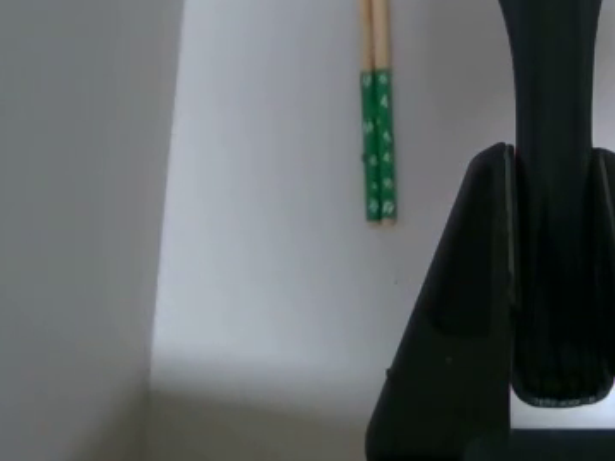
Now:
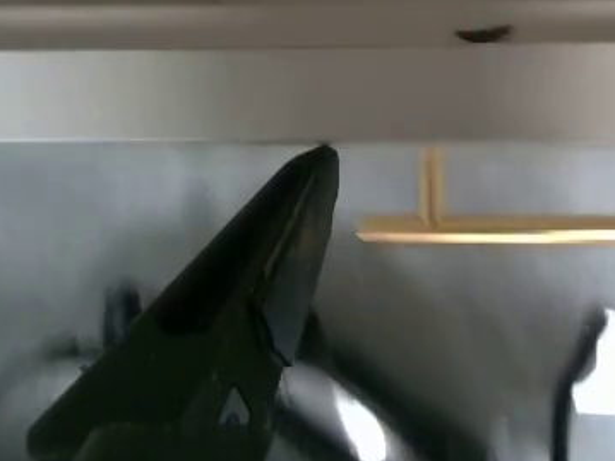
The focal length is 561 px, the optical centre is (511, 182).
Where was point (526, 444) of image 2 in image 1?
out of view
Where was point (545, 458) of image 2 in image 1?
out of view
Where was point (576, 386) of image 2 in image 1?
out of view
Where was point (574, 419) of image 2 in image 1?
out of view
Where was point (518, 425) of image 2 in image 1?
out of view
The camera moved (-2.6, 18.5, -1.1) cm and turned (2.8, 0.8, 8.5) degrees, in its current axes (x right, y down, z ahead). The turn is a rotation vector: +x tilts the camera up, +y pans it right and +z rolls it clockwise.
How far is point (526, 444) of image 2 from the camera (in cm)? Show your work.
In image 1: out of view, so can't triangulate
Depth ≈ 69.0 cm
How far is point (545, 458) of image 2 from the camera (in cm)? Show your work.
In image 1: out of view, so can't triangulate
Depth ≈ 69.0 cm
